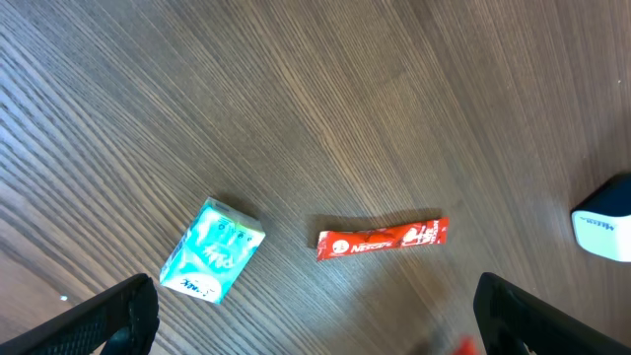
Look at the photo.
- The gripper must shift which way to line up with the packet near (224,235), left or right?
= left
